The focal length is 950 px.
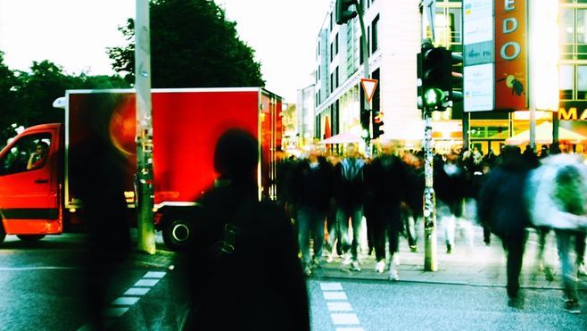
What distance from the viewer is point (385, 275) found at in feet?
47.4

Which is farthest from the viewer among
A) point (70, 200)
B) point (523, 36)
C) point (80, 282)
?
point (523, 36)

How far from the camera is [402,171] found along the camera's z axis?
14107 mm

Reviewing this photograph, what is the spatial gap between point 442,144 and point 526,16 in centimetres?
1152

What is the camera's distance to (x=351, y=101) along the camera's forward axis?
232ft

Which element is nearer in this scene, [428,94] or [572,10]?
[428,94]

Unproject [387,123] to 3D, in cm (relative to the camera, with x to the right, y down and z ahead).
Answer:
(510, -226, 5129)

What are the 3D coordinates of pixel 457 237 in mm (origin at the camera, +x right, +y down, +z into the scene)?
(3731, 1642, 21376)

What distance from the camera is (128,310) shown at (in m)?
10.9

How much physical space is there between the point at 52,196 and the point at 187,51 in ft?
74.4

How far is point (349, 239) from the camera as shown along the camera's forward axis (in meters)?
16.6

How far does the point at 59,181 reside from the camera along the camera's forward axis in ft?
62.0

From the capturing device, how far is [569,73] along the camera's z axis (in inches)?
1935

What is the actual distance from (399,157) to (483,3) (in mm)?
26664

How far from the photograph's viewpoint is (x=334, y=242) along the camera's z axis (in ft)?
58.9

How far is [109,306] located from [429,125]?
974cm

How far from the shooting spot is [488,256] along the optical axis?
56.5ft

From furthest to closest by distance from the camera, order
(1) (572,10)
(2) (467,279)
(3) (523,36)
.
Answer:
(1) (572,10) > (3) (523,36) > (2) (467,279)

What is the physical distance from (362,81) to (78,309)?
15365 millimetres

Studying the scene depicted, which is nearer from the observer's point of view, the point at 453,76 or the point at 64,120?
the point at 453,76

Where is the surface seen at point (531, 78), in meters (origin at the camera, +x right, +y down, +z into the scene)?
(7.93, -2.89, 31.43)

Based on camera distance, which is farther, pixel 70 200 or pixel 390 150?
pixel 70 200

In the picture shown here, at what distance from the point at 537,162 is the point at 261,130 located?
323 inches
